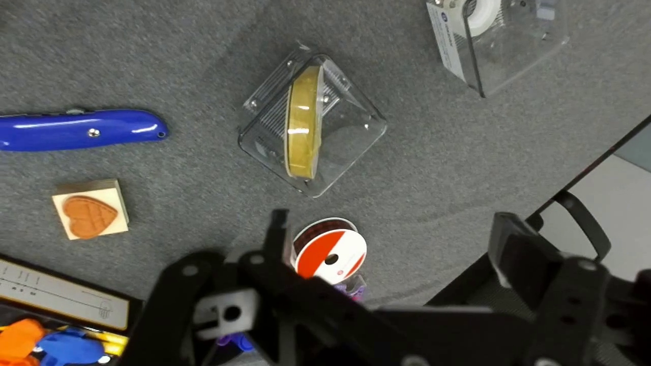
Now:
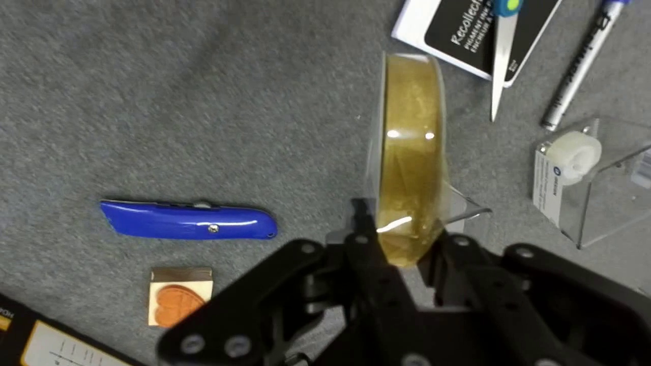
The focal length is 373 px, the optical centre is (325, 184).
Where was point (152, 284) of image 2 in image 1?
[55, 198]
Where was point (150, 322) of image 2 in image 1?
[70, 237]
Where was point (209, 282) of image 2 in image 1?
[113, 190]
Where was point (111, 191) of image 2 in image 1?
out of view
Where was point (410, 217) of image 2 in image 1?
moved
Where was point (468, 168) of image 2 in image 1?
[358, 35]
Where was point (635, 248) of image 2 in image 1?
[589, 107]
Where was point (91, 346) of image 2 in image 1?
[26, 268]
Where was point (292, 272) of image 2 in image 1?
on the gripper
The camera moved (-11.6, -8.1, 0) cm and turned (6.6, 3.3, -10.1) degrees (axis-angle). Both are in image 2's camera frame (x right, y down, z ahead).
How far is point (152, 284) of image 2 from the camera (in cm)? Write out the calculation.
In image 1: (55, 198)
Lens distortion: small
Corrected for the turn = (55, 198) rotated by (-6.6, -3.3, 10.1) degrees = (18, 191)
Shift in x = 18 - 152 = -134 px
Pixels from centre = 18 - 325 = -307 px
Depth = (focal length × move right - pixels from centre × move ahead) / shift = (373 × (-11.6) - (-307) × 0) / (-134) = (-4326.8 - 0) / (-134) = -4326.8 / (-134) = 32.3 cm
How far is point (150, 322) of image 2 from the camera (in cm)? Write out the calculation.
In image 1: (70, 237)
Lens distortion: small
Corrected for the turn = (70, 237) rotated by (-6.6, -3.3, 10.1) degrees = (23, 234)
Shift in x = 23 - 150 = -127 px
Pixels from centre = 23 - 325 = -302 px
Depth = (focal length × move right - pixels from centre × move ahead) / shift = (373 × (-11.6) - (-302) × 0) / (-127) = (-4326.8 - 0) / (-127) = -4326.8 / (-127) = 34.1 cm
